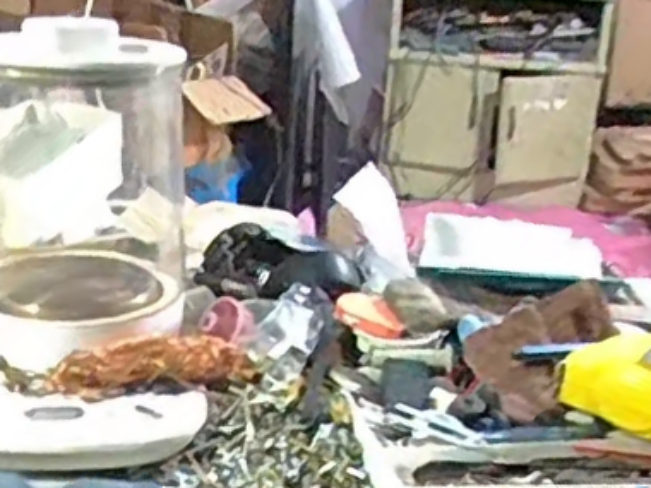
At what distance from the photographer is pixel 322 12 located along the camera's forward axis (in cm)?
220.0

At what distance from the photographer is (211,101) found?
6.477 ft

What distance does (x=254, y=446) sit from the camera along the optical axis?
0.55 metres

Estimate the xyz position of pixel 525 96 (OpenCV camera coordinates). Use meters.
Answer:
(0.549, -0.407, 2.749)

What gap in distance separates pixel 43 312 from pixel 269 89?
6.018 ft

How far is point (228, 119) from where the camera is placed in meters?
1.94

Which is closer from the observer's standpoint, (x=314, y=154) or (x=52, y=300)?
(x=52, y=300)

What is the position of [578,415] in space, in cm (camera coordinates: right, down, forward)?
(14.1, 9.6, 55.6)

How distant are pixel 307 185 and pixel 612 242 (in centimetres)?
90.1

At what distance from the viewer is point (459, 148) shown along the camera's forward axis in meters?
2.79

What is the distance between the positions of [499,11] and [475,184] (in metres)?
0.49

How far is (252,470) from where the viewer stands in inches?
20.82

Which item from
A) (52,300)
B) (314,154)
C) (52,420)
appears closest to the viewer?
(52,420)

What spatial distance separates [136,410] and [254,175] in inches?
68.05

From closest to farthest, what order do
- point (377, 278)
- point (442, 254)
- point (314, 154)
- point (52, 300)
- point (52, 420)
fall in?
point (52, 420) < point (52, 300) < point (377, 278) < point (442, 254) < point (314, 154)

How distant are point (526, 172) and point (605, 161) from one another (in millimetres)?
225

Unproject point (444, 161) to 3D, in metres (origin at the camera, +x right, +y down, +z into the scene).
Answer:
(0.340, -0.236, 2.837)

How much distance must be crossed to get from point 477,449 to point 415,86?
2247mm

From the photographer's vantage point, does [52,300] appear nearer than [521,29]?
Yes

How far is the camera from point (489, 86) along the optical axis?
2769 millimetres

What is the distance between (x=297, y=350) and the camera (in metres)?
0.59

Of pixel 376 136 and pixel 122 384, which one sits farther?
pixel 376 136

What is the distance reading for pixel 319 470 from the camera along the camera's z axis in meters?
0.53
